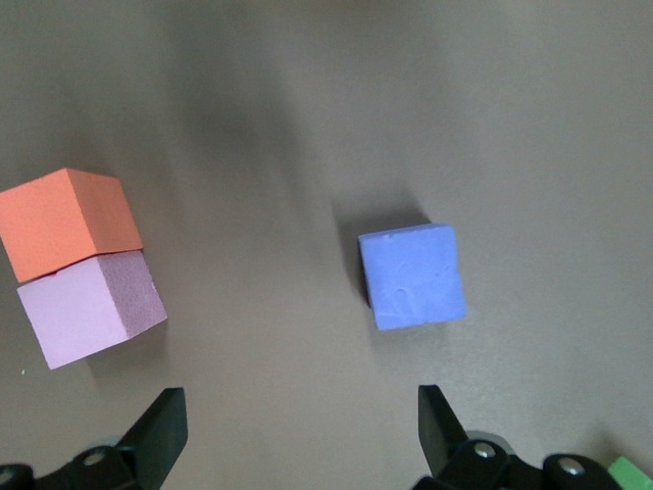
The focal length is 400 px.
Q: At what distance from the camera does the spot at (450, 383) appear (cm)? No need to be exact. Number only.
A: 31
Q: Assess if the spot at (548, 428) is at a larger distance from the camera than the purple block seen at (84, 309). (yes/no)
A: Yes
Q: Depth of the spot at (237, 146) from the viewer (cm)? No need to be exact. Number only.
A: 31
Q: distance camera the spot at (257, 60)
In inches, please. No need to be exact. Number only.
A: 12
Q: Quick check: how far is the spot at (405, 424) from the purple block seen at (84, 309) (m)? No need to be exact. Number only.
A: 0.25
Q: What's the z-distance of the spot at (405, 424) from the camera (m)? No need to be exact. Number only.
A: 0.31
